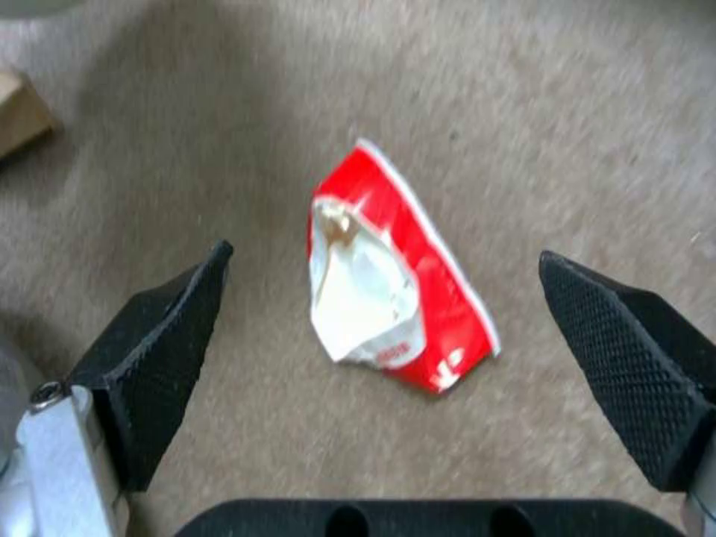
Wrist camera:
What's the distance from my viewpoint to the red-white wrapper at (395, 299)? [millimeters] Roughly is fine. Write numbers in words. two hundred fifty-one millimetres
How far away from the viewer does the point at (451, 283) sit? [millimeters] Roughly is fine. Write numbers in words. two hundred fifty-nine millimetres
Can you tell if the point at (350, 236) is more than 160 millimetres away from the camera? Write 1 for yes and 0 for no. 1
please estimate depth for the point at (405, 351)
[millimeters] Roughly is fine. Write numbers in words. two hundred forty-nine millimetres
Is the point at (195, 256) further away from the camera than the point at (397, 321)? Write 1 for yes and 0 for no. 1
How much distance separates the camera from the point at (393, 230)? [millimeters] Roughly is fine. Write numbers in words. two hundred fifty millimetres
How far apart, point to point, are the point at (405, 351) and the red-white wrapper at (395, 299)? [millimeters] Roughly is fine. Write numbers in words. twenty-seven millimetres
